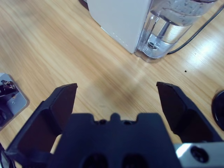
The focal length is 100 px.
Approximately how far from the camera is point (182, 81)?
0.264 meters

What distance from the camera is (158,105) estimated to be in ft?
0.818

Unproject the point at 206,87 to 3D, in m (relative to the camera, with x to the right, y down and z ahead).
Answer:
(0.232, -0.002, 0.261)

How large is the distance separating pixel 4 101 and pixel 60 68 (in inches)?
5.73

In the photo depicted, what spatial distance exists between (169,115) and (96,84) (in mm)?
193

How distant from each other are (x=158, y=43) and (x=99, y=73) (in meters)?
0.149

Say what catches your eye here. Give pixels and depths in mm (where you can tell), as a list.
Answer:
- black cable (196,32)
- machine (120,17): 210 mm

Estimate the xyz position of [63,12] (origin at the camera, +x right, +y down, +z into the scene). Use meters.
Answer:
(-0.156, -0.229, 0.308)

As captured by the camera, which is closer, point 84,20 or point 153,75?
point 153,75

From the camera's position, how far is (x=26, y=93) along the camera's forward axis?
250 mm

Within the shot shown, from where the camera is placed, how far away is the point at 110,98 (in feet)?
0.825

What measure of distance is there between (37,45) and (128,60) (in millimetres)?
250

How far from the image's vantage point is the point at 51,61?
271 mm

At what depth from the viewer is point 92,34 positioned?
29.1 cm

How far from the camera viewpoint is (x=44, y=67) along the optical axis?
267 mm

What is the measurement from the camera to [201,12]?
13.0cm

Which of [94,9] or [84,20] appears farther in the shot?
[84,20]

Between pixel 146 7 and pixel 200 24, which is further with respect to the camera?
pixel 200 24
